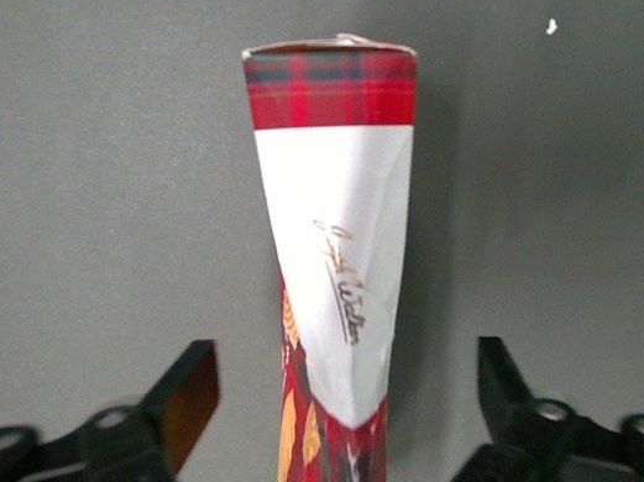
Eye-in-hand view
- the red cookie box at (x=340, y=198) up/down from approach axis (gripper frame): 58 mm up
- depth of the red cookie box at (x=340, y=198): 115 mm
